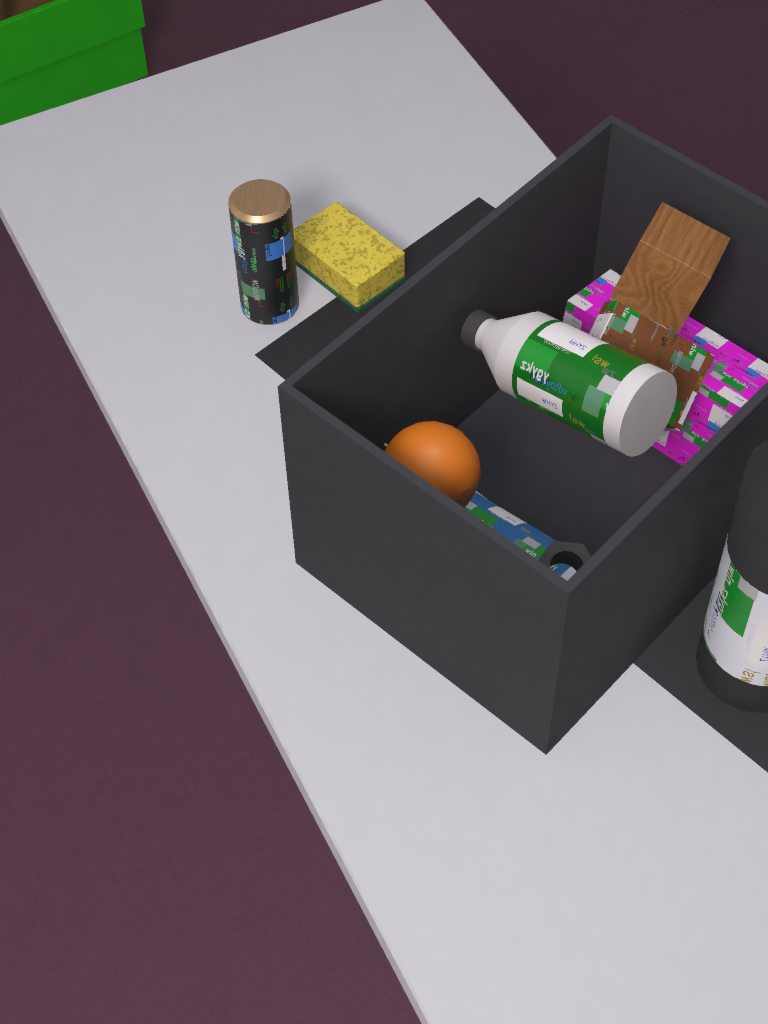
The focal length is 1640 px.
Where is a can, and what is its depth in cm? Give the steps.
Position in the image: (264, 251)
Endpoints: (234, 255), (294, 249)
Size in the image = √((294 − 234)² + (255 − 249)²) = 60 px
Actual size ≈ 5.2 cm
Depth = focal length × actual size ÷ size in the image = 1640 × 5.2 ÷ 60 = 142.1 cm
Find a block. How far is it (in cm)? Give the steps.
Position in the image: (670, 267)
Endpoints: (645, 315), (696, 220)
Size in the image = √((696 − 645)² + (315 − 220)²) = 108 px
Actual size ≈ 8.2 cm
Depth = focal length × actual size ÷ size in the image = 1640 × 8.2 ÷ 108 = 124.5 cm
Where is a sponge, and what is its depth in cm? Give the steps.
Position in the image: (348, 256)
Endpoints: (324, 286), (370, 227)
Size in the image = √((370 − 324)² + (286 − 227)²) = 75 px
Actual size ≈ 6.9 cm
Depth = focal length × actual size ÷ size in the image = 1640 × 6.9 ÷ 75 = 150.9 cm
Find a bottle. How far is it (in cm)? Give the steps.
Position in the image: (575, 378)
Endpoints: (464, 322), (667, 423)
Size in the image = √((667 − 464)² + (423 − 322)²) = 227 px
Actual size ≈ 17.9 cm
Depth = focal length × actual size ÷ size in the image = 1640 × 17.9 ÷ 227 = 129.3 cm
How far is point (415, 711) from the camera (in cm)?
124.7
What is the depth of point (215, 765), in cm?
224.6
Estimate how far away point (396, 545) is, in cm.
117.6
